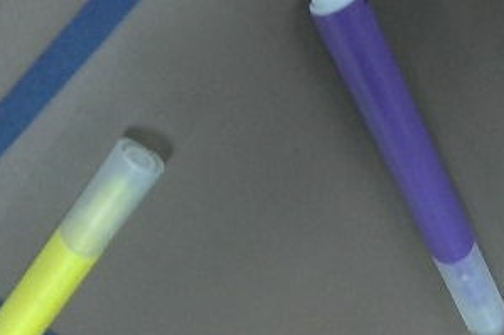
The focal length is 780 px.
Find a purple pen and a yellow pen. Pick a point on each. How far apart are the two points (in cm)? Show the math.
Purple pen: pixel (344, 15), depth ≈ 21.2 cm
Yellow pen: pixel (130, 170), depth ≈ 22.7 cm
Gap in the image plane ≈ 7.5 cm
Depth gap = 22.7 - 21.2 = 1.5 cm
Distance = √(gap in the image plane² + depth gap²) = √(7.5² + 1.5²) = 7.6 cm
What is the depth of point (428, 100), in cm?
24.0
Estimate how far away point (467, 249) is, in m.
0.256
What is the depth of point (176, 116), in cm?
23.3
